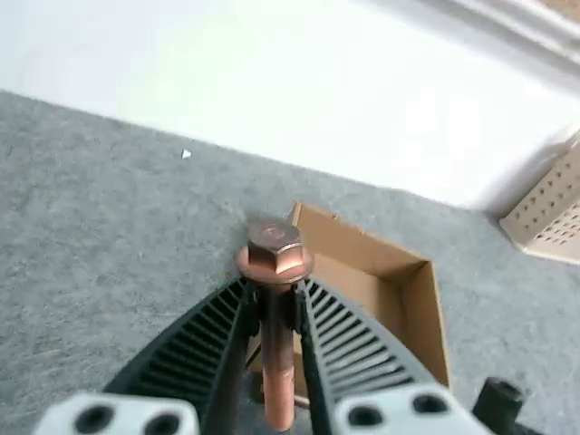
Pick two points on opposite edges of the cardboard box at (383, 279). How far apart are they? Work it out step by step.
Physical span ~ 16.9 cm
Edge pixels: (294, 205), (443, 329)
Span in the image = sqrt((443 - 294)**2 + (329 - 205)**2) = 194 px
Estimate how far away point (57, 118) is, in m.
0.413
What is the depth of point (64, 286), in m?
0.298
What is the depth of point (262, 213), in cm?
43.9
